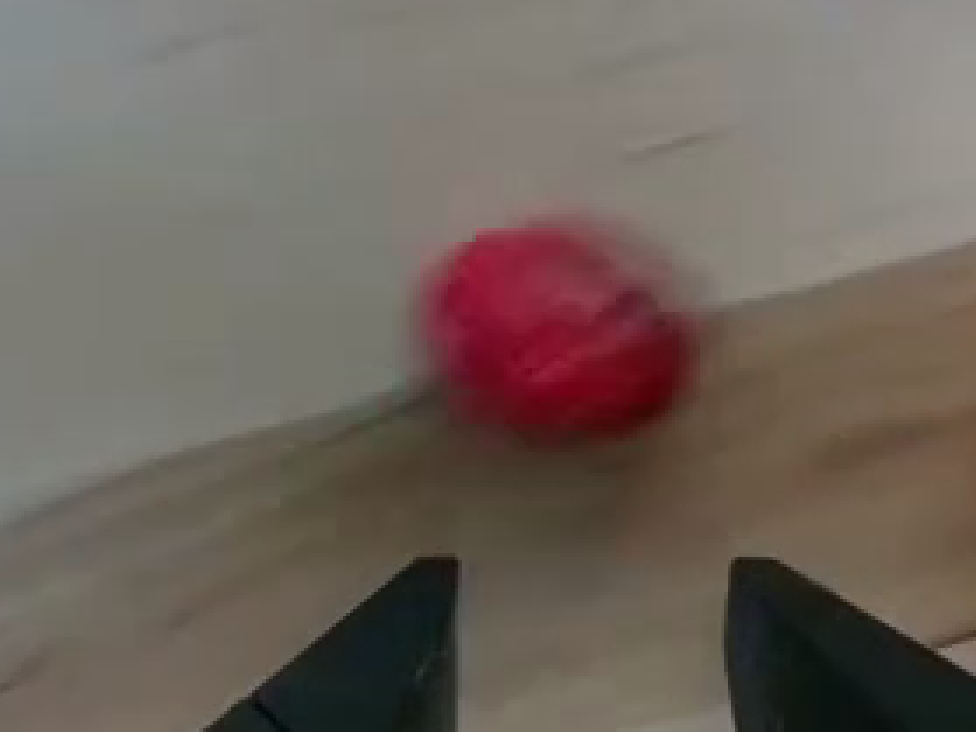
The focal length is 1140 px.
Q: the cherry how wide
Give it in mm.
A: 25mm.
